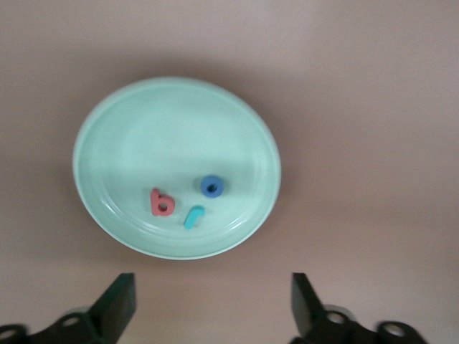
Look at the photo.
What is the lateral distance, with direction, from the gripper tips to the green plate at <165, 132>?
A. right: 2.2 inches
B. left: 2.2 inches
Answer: B.
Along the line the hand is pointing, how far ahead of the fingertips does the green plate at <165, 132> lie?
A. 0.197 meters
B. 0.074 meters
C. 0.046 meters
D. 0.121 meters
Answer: D.
